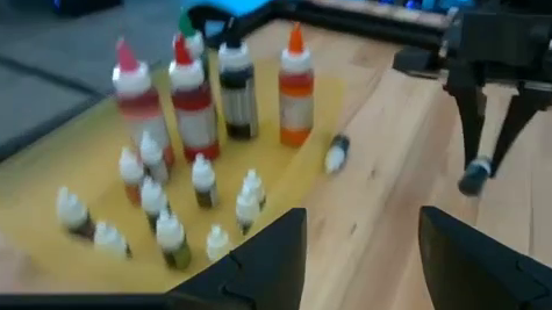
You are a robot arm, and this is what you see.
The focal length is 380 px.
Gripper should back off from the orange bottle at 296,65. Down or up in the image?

down

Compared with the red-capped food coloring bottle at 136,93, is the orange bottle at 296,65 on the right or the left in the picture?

right

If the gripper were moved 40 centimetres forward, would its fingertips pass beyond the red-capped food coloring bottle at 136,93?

yes

